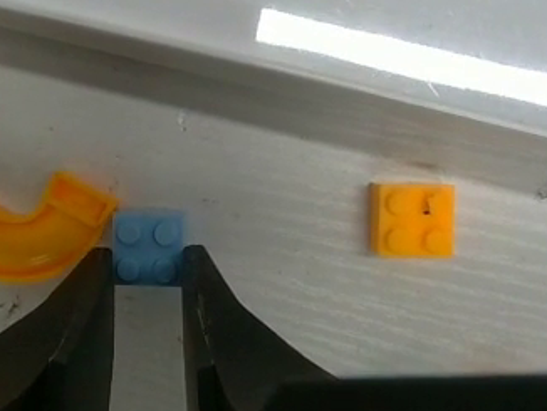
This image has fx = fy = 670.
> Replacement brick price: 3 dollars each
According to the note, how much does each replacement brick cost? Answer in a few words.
3 dollars each
> What's the camera depth reading for the small light blue lego at (148, 240)? Give it in cm.
15
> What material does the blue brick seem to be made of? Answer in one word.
Plastic
> If you measured straight from the lone orange square brick at (413, 218) to the small light blue lego at (148, 240) with a ruler, what would you get? Give it in cm.
6
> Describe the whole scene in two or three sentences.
A dark two-fingered gripper reaches in from the bottom of the view, with a small blue brick between its fingertips. A curved orange piece lies to the left of it, and a square yellow-orange brick sits by itself to the right. They are on a pale, slightly marked surface with a raised, shiny edge along the top.
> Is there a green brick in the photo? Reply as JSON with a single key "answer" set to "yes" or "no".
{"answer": "no"}
